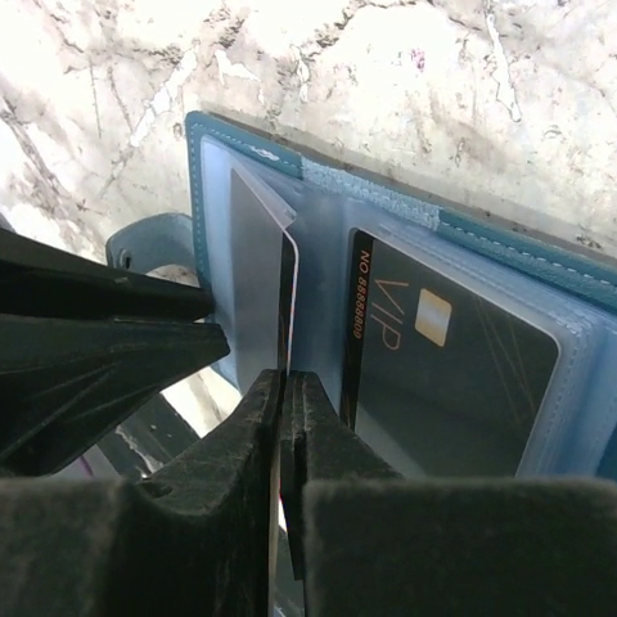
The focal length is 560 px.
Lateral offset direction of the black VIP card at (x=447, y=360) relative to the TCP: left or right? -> My answer: right.
